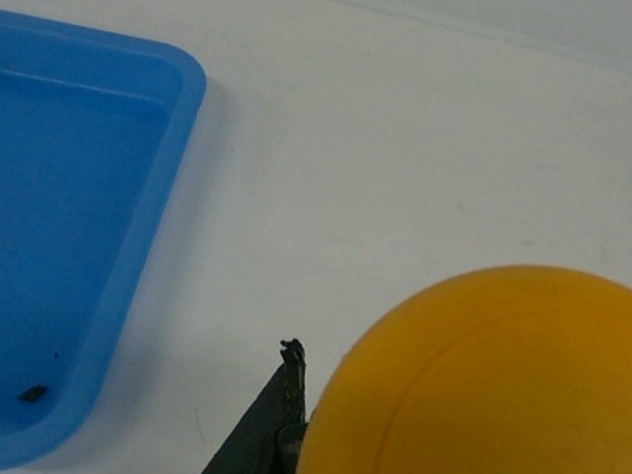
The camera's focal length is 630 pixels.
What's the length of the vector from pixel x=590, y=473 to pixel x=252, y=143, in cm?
about 34.6cm
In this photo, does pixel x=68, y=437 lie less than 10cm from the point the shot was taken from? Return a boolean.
false
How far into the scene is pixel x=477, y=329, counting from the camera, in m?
about 0.067m
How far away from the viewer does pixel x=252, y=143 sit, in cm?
about 39.1cm
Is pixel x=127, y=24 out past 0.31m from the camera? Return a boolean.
true
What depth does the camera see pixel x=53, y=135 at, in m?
about 0.373m
